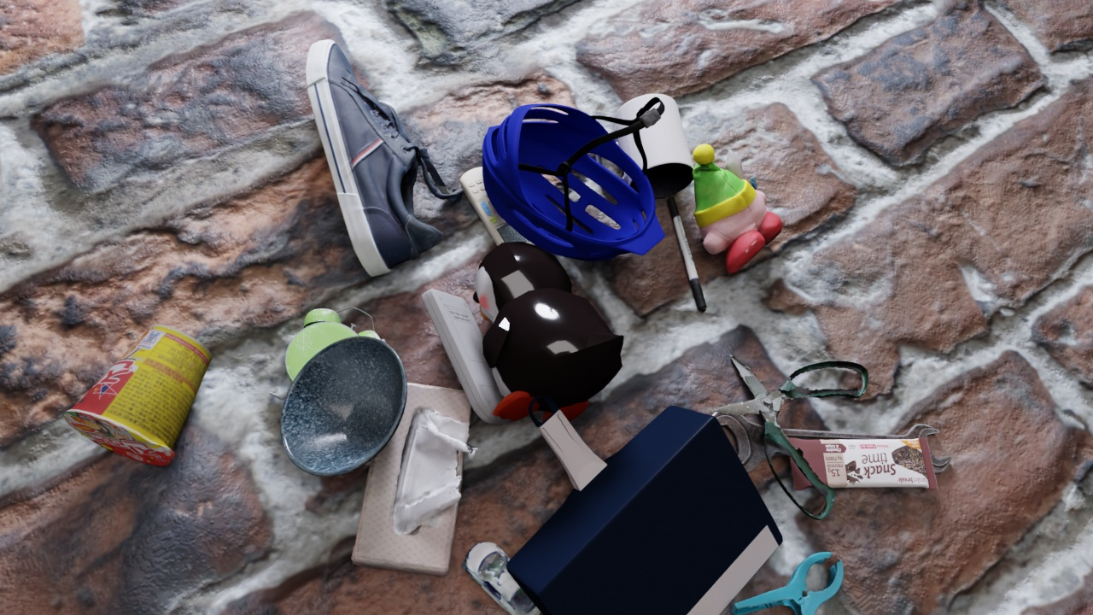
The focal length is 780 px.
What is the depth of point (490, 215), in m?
0.903
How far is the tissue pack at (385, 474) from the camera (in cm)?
76.3
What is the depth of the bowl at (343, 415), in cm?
74.4
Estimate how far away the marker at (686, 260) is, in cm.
92.1
